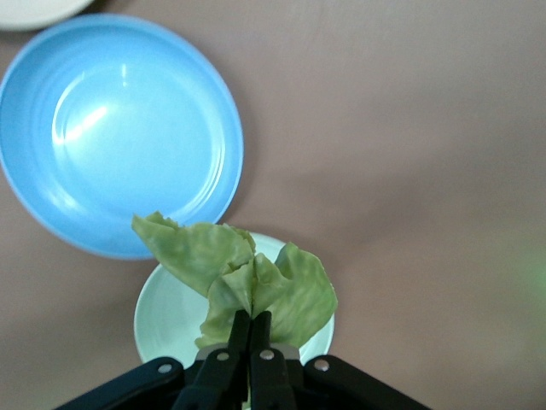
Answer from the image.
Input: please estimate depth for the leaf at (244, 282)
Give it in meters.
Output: 0.148 m.
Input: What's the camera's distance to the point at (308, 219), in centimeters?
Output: 32.8 cm.
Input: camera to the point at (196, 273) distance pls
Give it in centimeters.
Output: 16.0 cm.
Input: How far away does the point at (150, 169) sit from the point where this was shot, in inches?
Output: 11.6 in.
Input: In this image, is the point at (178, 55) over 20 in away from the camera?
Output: No.
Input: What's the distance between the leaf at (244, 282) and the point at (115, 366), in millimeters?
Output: 288 mm.
